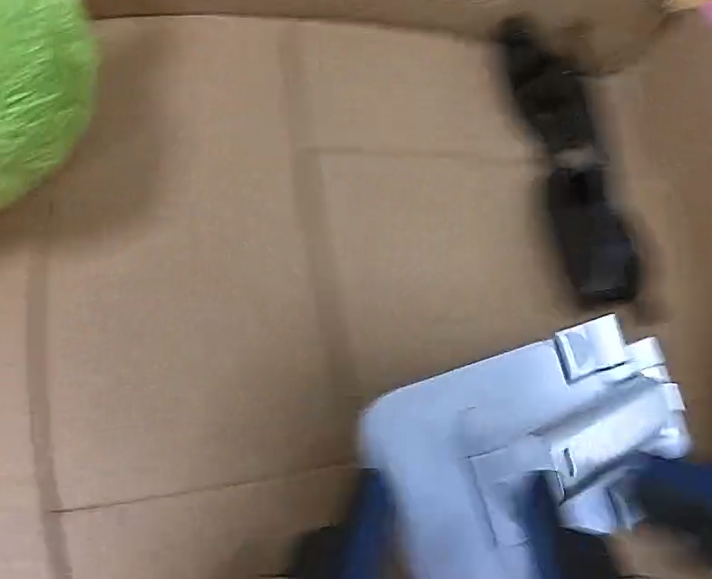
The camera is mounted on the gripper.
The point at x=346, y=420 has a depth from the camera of 150 mm.
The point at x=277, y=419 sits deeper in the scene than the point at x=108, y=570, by 28 mm.
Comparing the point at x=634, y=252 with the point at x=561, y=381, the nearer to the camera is the point at x=561, y=381.
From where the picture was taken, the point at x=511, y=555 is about 120 mm away.
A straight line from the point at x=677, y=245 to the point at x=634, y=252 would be 49 mm long.
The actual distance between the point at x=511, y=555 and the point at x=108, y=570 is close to 101 mm.
